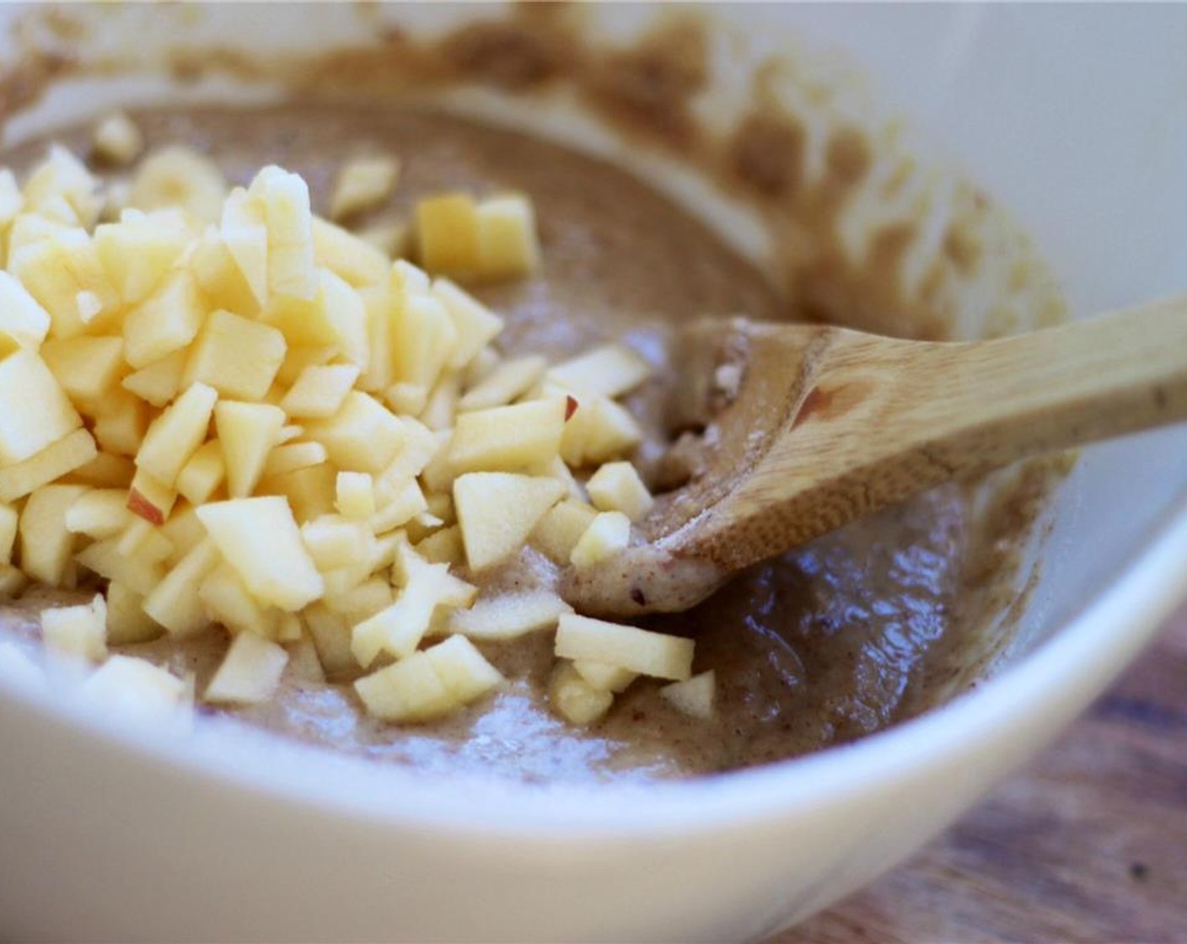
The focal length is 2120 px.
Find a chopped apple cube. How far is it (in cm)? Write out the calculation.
Position in the image: (625, 647)
Opposite edges: (557, 632), (691, 662)
Span in pixels = √((691 − 557)² + (662 − 632)²) = 137 px
Physical span ≈ 1.6 cm
Distance = focal length × physical span ÷ span in pixels = 2120 × 1.6 ÷ 137 = 24.8 cm
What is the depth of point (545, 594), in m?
0.25
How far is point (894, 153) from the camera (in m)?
0.32
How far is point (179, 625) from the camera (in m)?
0.24
